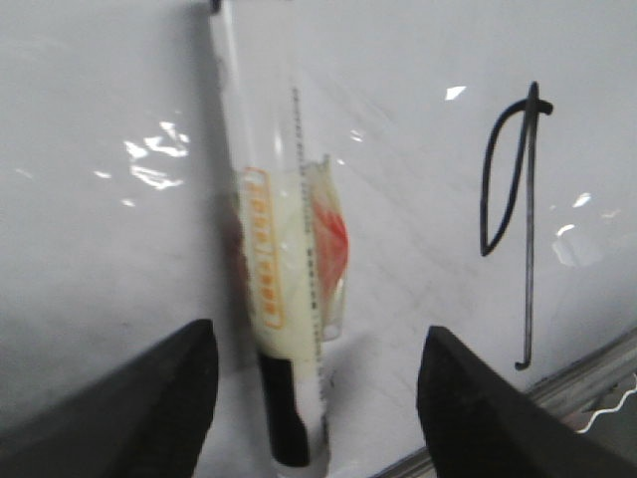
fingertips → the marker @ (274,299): 1.0 inches
